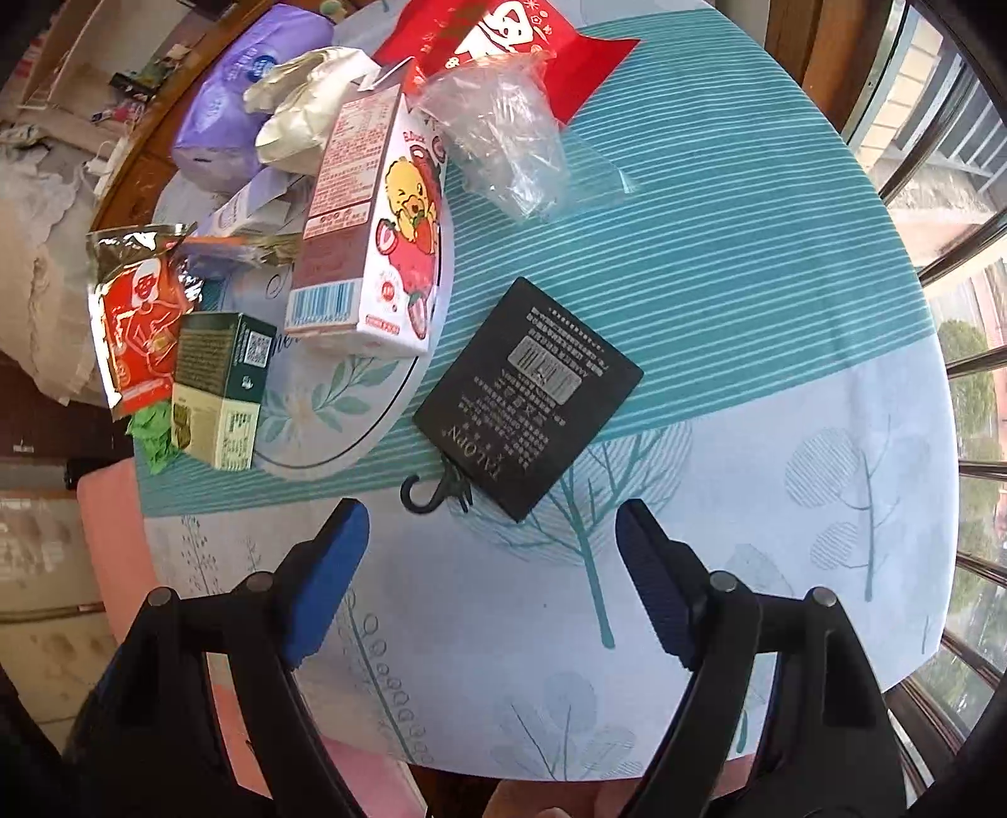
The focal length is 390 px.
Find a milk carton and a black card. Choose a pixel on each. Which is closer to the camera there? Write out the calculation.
Milk carton: at (371, 252), depth ≈ 12.2 cm
Black card: at (528, 396), depth ≈ 14.4 cm
Comparison: 12.2 < 14.4
Closer: milk carton
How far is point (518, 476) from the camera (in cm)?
14.3
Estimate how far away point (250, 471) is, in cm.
20.9
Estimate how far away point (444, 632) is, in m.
0.154
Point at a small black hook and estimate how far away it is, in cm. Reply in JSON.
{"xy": [442, 491], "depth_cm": 15.9}
